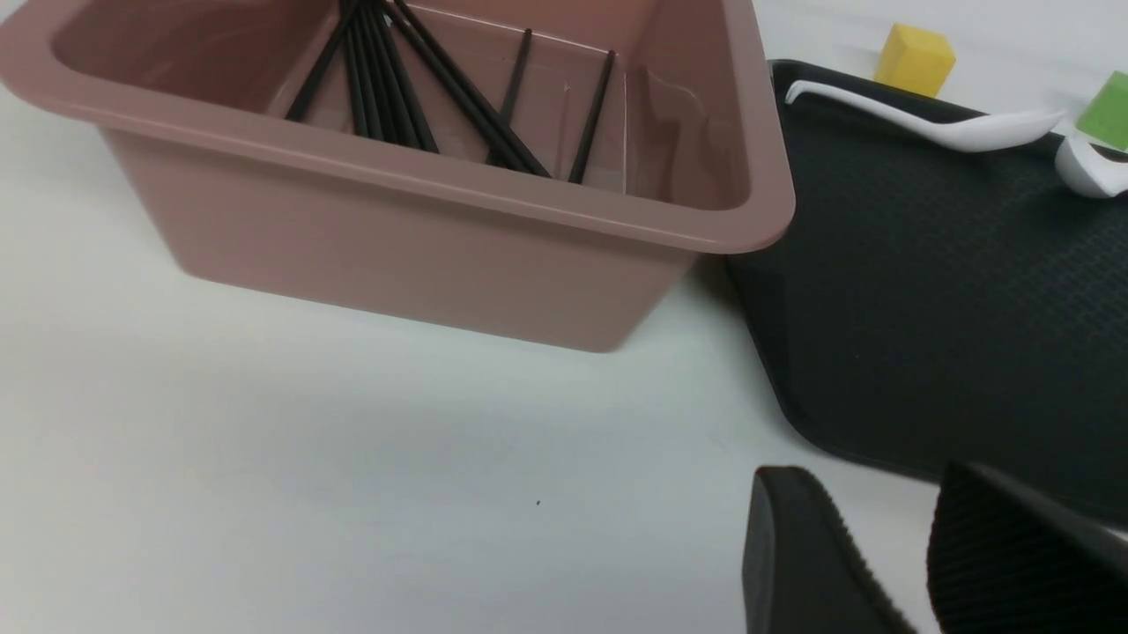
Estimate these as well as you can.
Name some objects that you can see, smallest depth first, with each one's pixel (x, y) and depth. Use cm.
1. black tray: [922, 306]; 34.5 cm
2. black stick: [406, 135]; 35.0 cm
3. black stick: [360, 128]; 35.1 cm
4. black stick: [422, 129]; 35.9 cm
5. black stick: [308, 90]; 36.5 cm
6. black stick: [577, 174]; 36.7 cm
7. brown plastic bin: [655, 122]; 36.8 cm
8. black stick: [490, 135]; 37.1 cm
9. black stick: [379, 83]; 37.5 cm
10. white plastic spoon: [1085, 171]; 43.0 cm
11. white plastic spoon: [987, 132]; 45.0 cm
12. yellow block: [917, 61]; 48.9 cm

